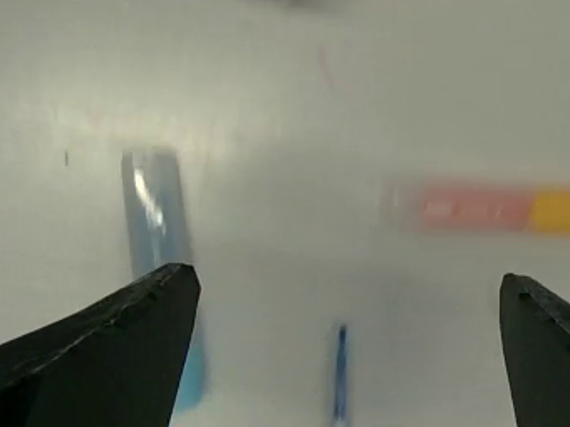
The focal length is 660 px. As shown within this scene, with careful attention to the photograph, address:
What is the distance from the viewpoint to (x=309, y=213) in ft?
1.067

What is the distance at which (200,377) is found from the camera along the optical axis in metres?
0.323

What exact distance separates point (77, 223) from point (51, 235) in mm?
13

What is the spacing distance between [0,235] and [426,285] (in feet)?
0.665

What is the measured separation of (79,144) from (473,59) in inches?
7.72

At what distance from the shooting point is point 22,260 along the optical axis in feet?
1.044

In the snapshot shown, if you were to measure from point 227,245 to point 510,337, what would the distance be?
0.203 m

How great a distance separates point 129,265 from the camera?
0.321 metres

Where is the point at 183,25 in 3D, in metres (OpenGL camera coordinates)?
(-0.047, 0.089, -0.318)

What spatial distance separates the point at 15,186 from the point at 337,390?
0.589ft

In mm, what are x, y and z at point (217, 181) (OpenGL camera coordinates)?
(-31, 15, -322)

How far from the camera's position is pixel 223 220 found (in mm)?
323

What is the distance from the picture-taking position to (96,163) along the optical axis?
31.8cm

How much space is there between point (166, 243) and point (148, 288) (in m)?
0.185

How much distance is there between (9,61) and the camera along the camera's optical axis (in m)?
0.315

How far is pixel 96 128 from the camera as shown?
1.043 feet

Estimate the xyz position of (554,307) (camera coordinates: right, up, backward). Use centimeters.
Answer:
(4.7, -1.7, -11.1)

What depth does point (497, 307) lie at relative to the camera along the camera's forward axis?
13.09 inches
